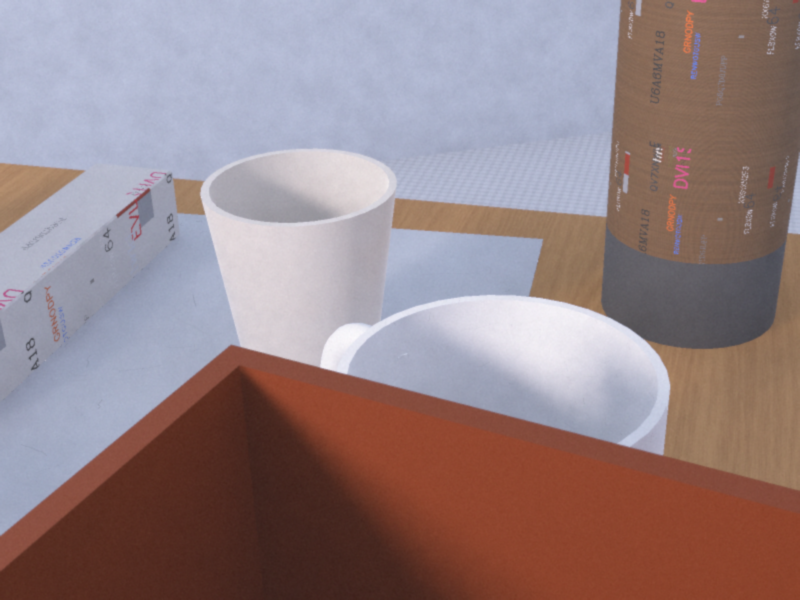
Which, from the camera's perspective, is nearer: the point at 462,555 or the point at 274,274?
the point at 462,555

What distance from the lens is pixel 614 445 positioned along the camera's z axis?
9.18 inches

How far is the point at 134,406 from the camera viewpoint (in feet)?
1.53

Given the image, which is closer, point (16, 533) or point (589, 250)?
point (16, 533)

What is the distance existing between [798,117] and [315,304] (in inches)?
7.95

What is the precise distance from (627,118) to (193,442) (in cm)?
27.7

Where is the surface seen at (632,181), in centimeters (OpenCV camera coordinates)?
(9.4, -4.8, 47.8)

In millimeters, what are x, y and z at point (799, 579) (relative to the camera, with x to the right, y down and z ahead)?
(75, 52, 220)

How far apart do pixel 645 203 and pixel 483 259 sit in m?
0.11

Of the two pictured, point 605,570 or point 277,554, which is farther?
point 277,554

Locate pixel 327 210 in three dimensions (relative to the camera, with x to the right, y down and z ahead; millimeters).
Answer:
(-30, -37, 483)

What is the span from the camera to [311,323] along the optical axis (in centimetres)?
43.9

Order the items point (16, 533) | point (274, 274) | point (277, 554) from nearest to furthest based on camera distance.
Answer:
point (16, 533), point (277, 554), point (274, 274)

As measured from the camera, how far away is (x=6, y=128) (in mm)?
2749

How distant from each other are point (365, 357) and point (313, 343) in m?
0.11

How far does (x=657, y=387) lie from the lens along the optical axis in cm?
31.4

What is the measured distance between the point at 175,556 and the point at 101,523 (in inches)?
1.20

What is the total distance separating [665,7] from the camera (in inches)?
17.18

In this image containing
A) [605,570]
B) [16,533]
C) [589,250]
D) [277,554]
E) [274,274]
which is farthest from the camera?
[589,250]

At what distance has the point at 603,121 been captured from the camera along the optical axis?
10.411 ft

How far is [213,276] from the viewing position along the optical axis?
562 millimetres

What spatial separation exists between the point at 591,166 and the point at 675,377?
2.56 meters

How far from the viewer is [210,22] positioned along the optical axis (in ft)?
9.07
